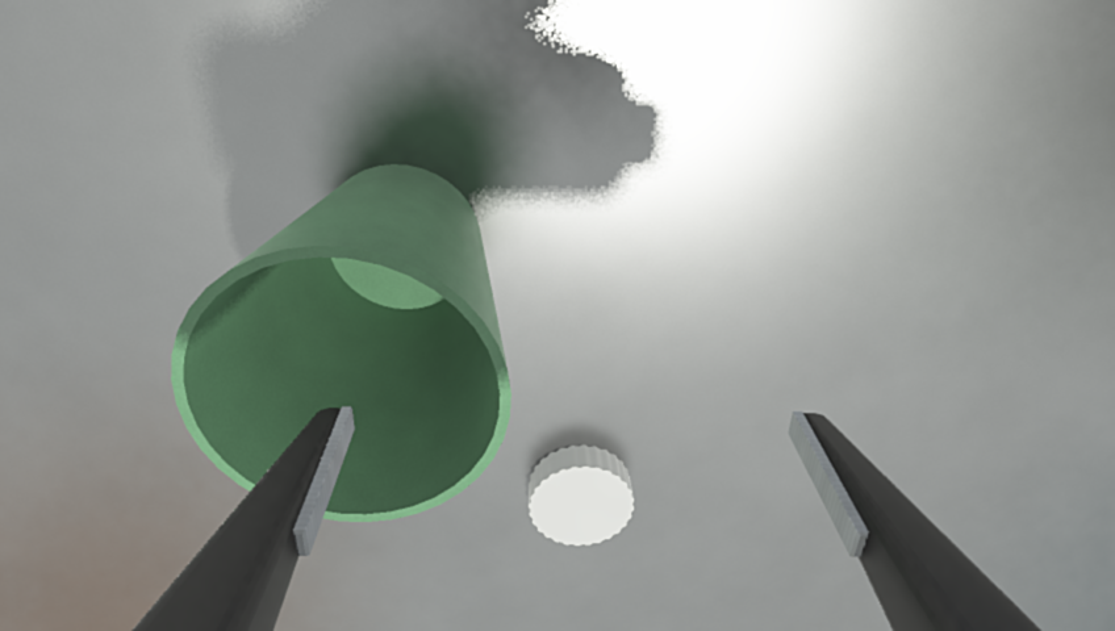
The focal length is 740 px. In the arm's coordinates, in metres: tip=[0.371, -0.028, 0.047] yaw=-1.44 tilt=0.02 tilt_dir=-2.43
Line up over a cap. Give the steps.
Cap: pixel (580, 496)
Where the gripper would land: (551, 185)
Offset right in the picture ≈ 0.018 m
Offset up in the picture ≈ -0.141 m
Picture right, in the arm's axes = (cos(yaw), sin(yaw)) = (cos(-1.44), sin(-1.44)) = (0.130, -0.991)
Picture up, in the arm's axes = (-sin(yaw), cos(yaw)) = (0.991, 0.130)
Move = offset right × picture right + offset up × picture up = 0.018 × (0.130, -0.991) + (-0.141) × (0.991, 0.130) = (-0.137, -0.036) m
Target = tip + move = (0.371, -0.028) + (-0.137, -0.036) = (0.234, -0.064) m
Distance to move = √((-0.137)² + (-0.036)²) = 0.142 m
Lined up already (within 0.02 m)? 0.142 ≥ 0.02, so no
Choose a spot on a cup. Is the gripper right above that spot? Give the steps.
Cup: pixel (355, 346)
Where the gripper would land: (551, 185)
Offset right in the picture ≈ -0.071 m
Offset up in the picture ≈ -0.052 m
Picture right, in the arm's axes = (cos(yaw), sin(yaw)) = (cos(-1.44), sin(-1.44)) = (0.130, -0.991)
Picture up, in the arm's axes = (-sin(yaw), cos(yaw)) = (0.991, 0.130)
Move = offset right × picture right + offset up × picture up = -0.071 × (0.130, -0.991) + (-0.052) × (0.991, 0.130) = (-0.061, 0.064) m
Target = tip + move = (0.371, -0.028) + (-0.061, 0.064) = (0.310, 0.036) m
Distance to move = √((-0.061)² + 0.064²) = 0.088 m
Lined up (within 0.02 m)? 0.088 ≥ 0.02, so no
